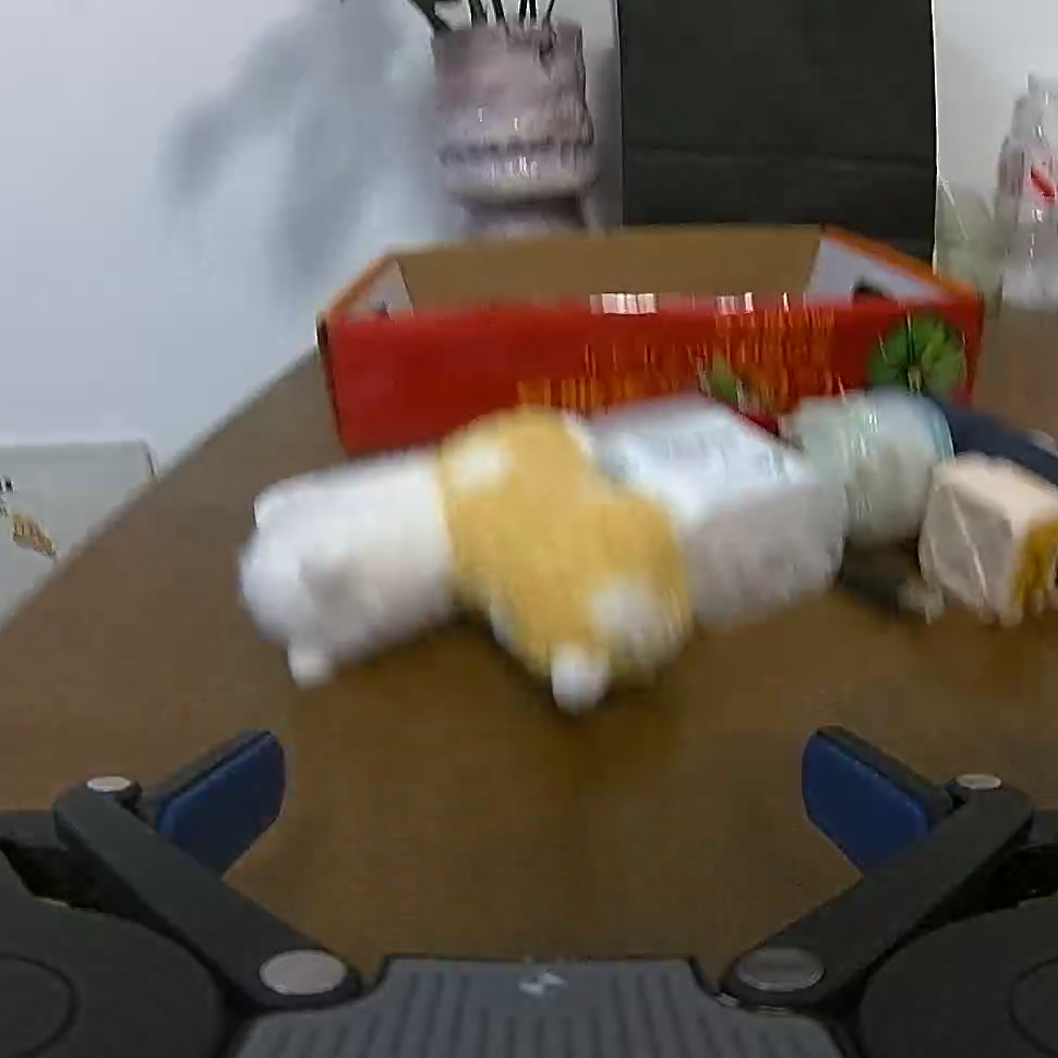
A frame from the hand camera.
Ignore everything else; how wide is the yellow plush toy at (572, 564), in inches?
2.0 in

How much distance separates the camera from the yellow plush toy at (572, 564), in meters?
0.211 m

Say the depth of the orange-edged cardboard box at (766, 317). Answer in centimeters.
35.3 cm

